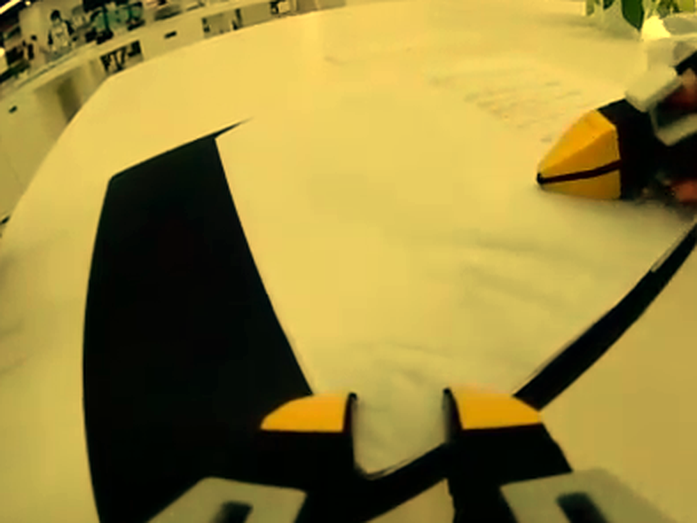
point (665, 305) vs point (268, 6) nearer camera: point (665, 305)
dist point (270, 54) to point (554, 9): 88.4 cm
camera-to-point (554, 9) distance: 79.5 cm
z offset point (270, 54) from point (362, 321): 37.1 cm
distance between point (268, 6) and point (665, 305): 510.8 cm
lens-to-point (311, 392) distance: 13.5 cm
